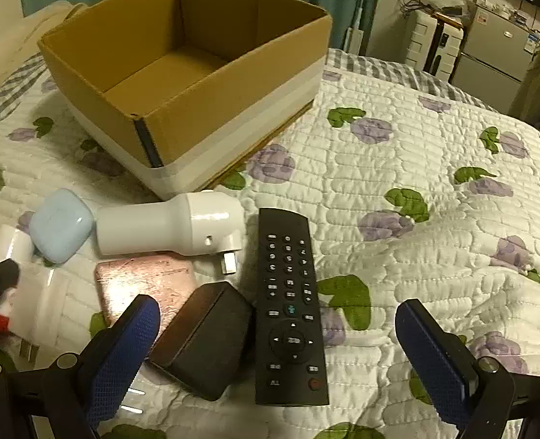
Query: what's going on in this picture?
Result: a gripper is over a floral quilted cover with a black remote, a dark block, a white object and a few other things lying near an open cardboard box.
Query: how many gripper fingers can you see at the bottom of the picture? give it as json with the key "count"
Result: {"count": 2}
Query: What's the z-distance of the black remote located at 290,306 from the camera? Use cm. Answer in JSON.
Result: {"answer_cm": 17.5}
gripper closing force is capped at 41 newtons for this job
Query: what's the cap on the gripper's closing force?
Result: the closing force is capped at 41 newtons.
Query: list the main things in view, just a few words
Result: cardboard box, black remote, dark block, white object, light blue object, floral quilt
